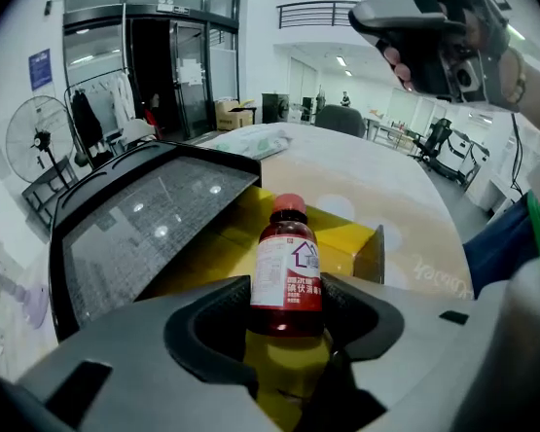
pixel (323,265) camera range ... 6.1 in
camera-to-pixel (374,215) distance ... 8.2 in
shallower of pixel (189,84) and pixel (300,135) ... Pixel (300,135)
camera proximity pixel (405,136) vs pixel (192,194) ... Pixel (192,194)
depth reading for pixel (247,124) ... 119.9 in
